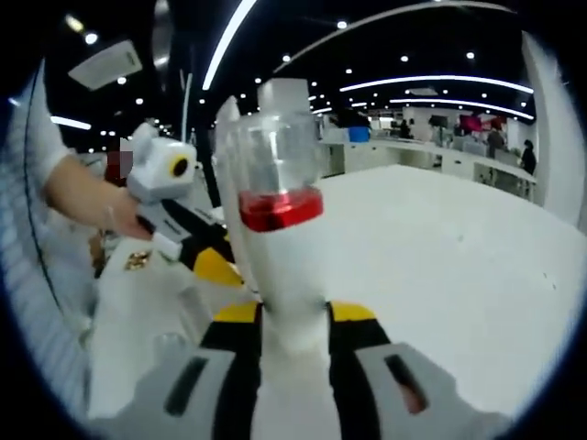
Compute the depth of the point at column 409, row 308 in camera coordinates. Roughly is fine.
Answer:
15 cm
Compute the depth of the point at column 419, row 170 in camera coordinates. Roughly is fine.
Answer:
70 cm
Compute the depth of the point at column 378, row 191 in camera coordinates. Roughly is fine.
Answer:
49 cm
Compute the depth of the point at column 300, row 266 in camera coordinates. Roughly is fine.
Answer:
9 cm
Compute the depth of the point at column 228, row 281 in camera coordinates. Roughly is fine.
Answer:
17 cm
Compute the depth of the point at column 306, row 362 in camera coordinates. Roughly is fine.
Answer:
12 cm
